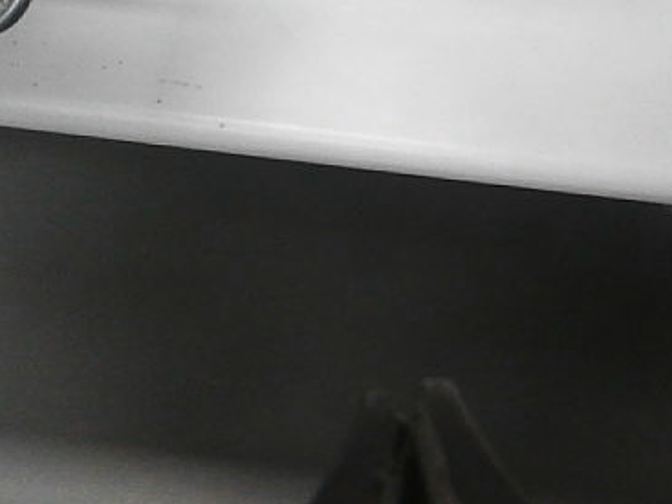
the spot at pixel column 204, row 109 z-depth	16.6in
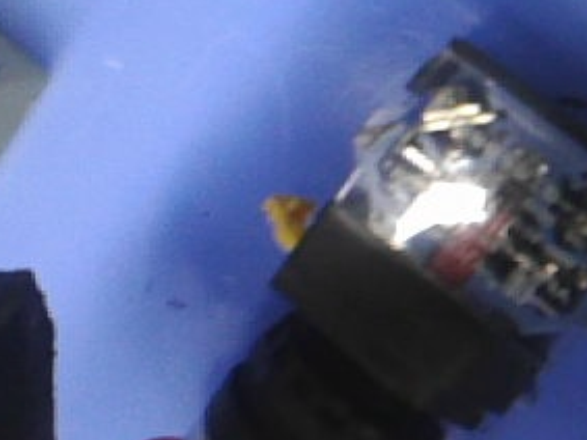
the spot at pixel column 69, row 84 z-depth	6.2in
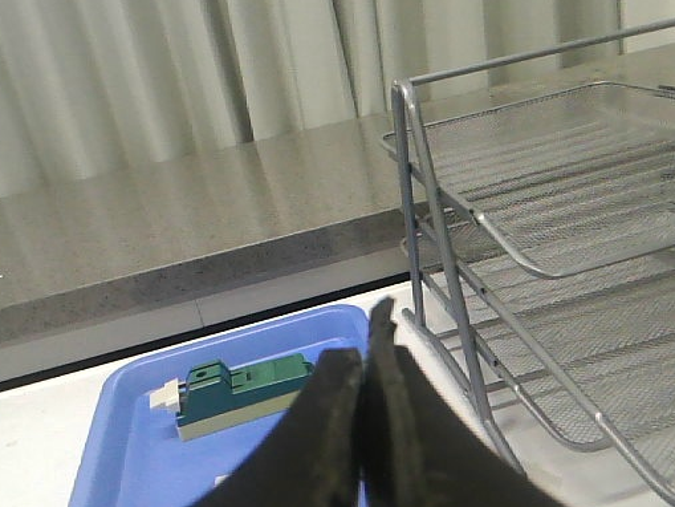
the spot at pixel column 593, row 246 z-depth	15.8in
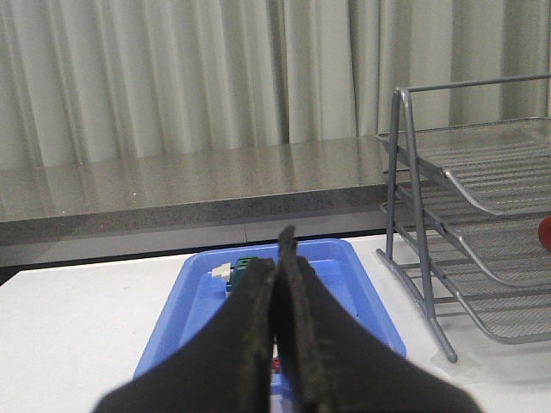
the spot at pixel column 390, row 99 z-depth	46.6in
